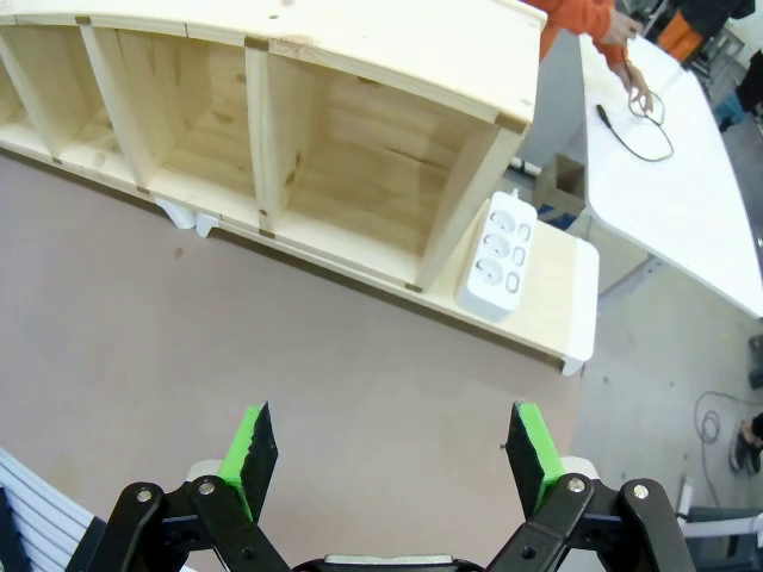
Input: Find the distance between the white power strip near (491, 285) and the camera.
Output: 503 mm.
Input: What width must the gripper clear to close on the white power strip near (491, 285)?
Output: 72 mm.
